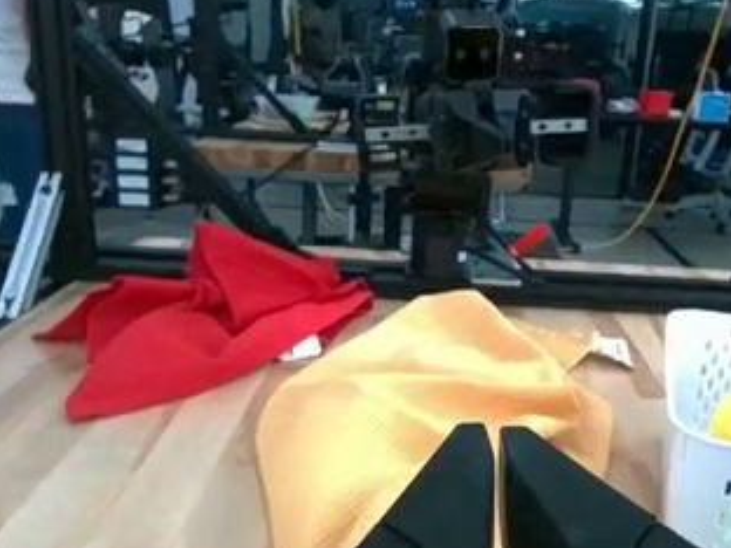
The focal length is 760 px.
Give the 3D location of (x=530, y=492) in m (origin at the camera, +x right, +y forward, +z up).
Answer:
(0.019, 0.086, -0.025)

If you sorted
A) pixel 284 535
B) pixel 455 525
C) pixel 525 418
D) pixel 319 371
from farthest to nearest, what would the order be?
pixel 319 371, pixel 525 418, pixel 284 535, pixel 455 525

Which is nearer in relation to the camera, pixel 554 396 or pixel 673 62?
pixel 554 396

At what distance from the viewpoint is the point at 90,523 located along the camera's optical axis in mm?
400

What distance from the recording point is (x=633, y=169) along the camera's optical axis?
4.354 metres

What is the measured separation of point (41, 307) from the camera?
71.9 cm

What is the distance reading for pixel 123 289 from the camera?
2.021 ft

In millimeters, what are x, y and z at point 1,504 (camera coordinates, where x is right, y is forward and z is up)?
(-192, 416, -123)

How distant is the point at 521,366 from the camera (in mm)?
503

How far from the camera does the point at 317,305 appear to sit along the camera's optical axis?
2.171 ft

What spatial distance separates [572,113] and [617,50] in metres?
4.094

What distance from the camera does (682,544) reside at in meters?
0.068

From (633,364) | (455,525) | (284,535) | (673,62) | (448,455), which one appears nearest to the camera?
(455,525)

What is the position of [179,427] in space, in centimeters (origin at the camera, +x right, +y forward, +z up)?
(-11.9, 50.4, -10.0)

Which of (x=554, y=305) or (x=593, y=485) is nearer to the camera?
(x=593, y=485)

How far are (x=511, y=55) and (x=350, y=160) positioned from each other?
1155mm

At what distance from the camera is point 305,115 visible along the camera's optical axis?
78.76 inches

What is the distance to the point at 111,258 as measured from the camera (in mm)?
819

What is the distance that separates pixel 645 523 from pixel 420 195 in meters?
0.659

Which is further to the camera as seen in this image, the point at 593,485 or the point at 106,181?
the point at 106,181

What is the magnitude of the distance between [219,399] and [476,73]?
31.0cm

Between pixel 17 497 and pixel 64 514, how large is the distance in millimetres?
33

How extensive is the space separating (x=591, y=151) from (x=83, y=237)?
1.604ft
